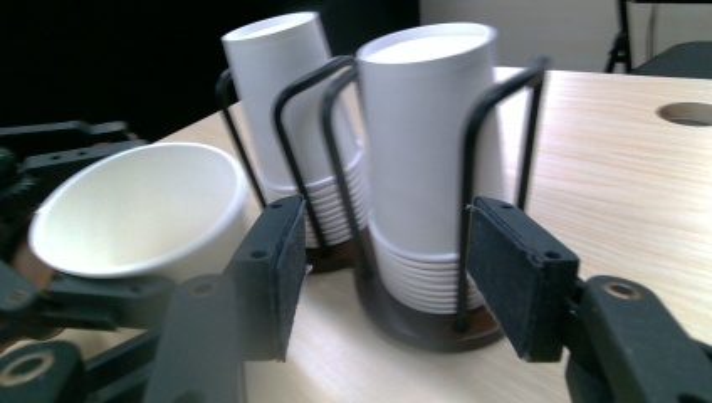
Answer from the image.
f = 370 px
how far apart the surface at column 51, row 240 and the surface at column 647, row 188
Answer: Approximately 13.7 in.
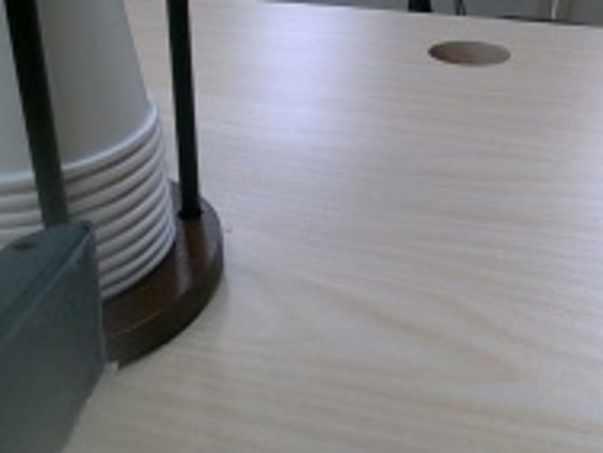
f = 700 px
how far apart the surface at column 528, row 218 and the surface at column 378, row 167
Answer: Approximately 2.7 in.
